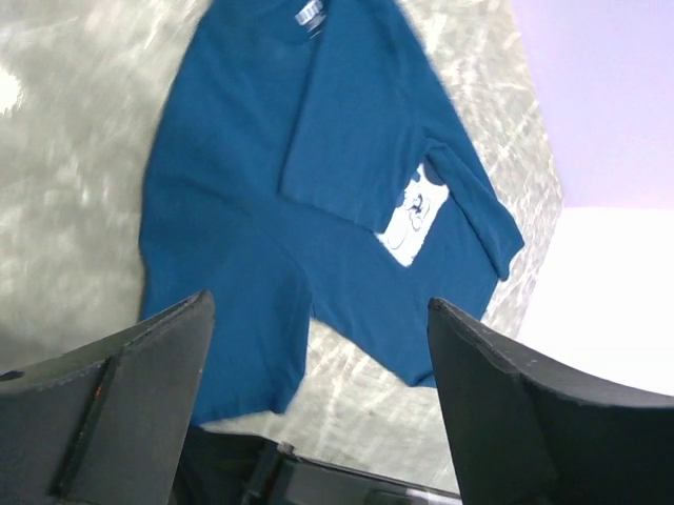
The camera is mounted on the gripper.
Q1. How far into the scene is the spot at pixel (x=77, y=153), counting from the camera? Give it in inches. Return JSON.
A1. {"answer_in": 10.0}

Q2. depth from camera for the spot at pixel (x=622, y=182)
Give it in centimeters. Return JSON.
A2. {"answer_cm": 86.1}

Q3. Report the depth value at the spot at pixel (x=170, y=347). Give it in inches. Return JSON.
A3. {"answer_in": 4.3}

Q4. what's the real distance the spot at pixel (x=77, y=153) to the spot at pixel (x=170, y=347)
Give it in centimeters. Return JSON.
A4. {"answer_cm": 20.4}

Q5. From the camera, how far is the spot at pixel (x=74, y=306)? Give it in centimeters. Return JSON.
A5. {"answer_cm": 26.6}

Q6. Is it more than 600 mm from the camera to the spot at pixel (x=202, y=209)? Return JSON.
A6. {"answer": false}

